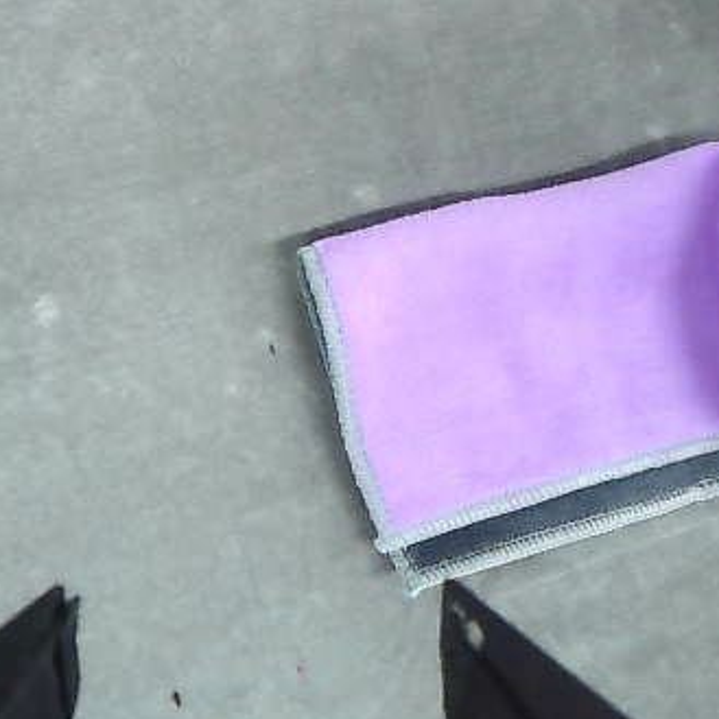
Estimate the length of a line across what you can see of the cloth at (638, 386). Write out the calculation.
True span ≈ 13.0 cm
Edge pixels: (582, 179), (672, 508)
Span in the image = √((672 - 582)² + (508 - 179)²) = 341 px
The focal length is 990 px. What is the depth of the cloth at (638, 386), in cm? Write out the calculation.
Depth = focal length · true span / span in the image = 990 · 13.0 / 341 = 37.7 cm
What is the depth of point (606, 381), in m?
0.377
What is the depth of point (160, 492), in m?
0.344
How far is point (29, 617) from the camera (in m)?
0.112
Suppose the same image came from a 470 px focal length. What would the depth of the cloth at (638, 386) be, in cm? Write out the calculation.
Depth = focal length · true span / span in the image = 470 · 13.0 / 341 = 17.9 cm
